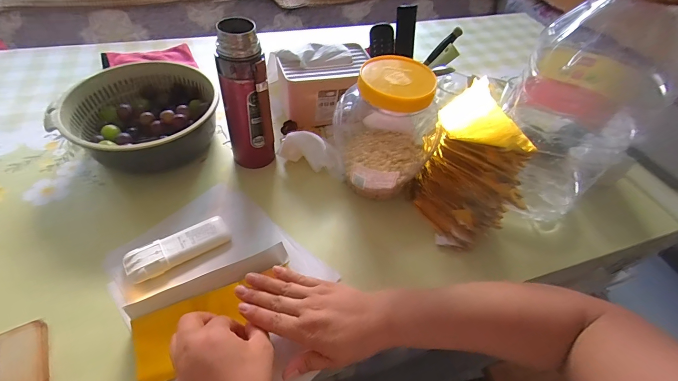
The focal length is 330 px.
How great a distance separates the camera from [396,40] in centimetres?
61.9

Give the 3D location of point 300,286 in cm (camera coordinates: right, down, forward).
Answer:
(-4.4, 10.9, 37.9)

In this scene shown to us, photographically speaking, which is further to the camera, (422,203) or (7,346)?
(422,203)

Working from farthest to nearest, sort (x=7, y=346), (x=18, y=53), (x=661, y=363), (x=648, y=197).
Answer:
(x=18, y=53)
(x=648, y=197)
(x=7, y=346)
(x=661, y=363)

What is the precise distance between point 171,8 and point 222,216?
97.8cm

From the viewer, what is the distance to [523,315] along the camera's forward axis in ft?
1.088

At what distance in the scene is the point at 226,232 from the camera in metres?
0.456

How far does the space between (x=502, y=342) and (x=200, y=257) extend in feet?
1.188

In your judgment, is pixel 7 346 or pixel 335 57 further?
pixel 335 57

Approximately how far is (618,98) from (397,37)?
13.96 inches

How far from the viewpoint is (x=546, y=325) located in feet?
1.070

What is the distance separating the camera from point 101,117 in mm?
553

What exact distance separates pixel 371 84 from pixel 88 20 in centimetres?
115.4

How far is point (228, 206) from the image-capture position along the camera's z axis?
19.31 inches

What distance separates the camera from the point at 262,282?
14.89 inches

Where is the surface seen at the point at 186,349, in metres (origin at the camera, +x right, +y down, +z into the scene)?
(-0.141, 0.147, 0.308)

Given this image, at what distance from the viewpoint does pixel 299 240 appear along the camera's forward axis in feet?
1.529

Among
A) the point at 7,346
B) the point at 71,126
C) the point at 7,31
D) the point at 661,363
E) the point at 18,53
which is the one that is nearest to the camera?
the point at 661,363

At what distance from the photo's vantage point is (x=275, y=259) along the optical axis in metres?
0.429

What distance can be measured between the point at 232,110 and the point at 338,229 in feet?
0.754

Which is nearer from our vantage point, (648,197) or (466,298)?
(466,298)

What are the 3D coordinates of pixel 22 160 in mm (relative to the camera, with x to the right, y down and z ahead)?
(-500, -47, 525)

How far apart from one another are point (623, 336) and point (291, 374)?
306 millimetres
